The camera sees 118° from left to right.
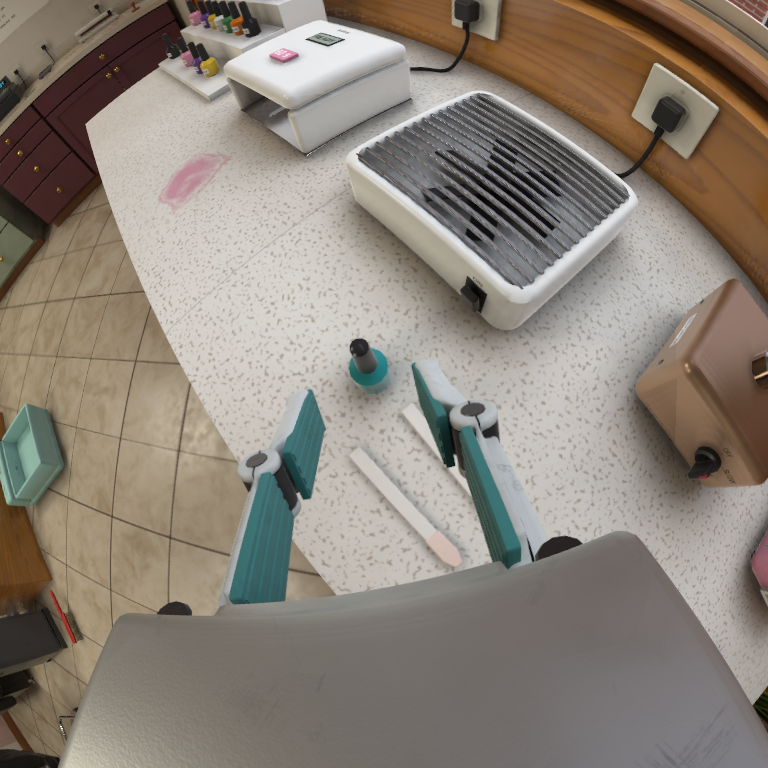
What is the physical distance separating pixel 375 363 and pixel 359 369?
0.48 inches

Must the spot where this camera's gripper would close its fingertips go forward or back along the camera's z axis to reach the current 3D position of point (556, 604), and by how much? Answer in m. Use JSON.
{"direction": "back", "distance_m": 0.132}

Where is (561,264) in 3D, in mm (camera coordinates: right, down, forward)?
(135, -91, 251)

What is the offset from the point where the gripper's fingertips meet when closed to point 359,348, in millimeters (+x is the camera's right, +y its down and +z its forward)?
(-8, -36, 62)

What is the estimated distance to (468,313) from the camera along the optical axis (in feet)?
1.02

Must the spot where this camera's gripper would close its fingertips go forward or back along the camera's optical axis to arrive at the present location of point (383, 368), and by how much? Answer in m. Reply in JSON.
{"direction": "forward", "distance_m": 0.101}

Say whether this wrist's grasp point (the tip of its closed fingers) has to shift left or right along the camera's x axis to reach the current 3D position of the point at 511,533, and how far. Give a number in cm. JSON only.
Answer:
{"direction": "right", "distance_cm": 3.6}

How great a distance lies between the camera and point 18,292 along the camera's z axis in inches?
65.55

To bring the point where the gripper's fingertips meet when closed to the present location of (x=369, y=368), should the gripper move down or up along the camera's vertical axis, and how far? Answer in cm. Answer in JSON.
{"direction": "up", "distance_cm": 2.4}

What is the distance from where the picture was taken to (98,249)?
5.256 ft

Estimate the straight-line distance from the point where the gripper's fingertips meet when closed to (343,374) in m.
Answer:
0.14

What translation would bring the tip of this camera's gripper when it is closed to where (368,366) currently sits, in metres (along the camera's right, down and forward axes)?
(-0.003, -0.026, 0.083)

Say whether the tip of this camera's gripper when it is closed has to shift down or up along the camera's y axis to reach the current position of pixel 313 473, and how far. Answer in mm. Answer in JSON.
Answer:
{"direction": "down", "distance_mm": 24}

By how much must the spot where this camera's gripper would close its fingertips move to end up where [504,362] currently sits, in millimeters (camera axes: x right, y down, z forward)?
(107, -31, 126)

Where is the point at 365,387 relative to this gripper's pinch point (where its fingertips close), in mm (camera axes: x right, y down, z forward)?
(-6, -11, 106)

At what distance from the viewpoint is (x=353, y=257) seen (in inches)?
13.27

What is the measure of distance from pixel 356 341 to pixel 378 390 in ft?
0.22

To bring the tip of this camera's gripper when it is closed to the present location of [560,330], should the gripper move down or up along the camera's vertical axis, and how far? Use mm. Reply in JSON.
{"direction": "up", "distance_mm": 61}

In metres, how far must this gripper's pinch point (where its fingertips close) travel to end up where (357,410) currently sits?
0.13

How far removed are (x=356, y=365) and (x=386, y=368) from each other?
2.8cm
